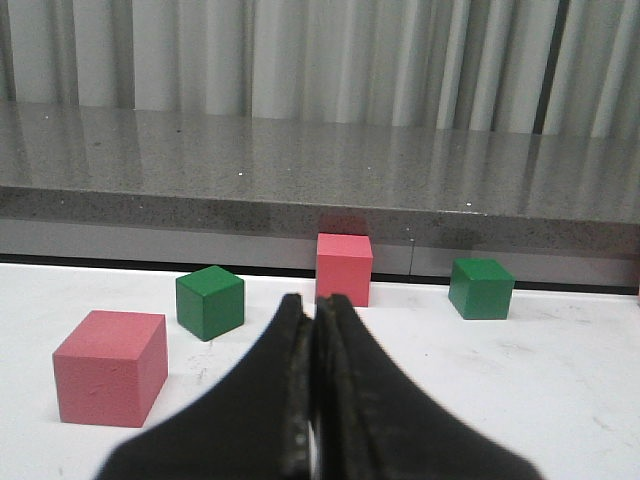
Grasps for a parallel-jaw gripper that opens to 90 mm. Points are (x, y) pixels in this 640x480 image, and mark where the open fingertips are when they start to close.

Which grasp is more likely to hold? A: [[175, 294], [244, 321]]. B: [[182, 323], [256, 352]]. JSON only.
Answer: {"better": "A", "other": "slips"}

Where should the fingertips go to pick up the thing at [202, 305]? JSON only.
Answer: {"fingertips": [[170, 315], [250, 302]]}

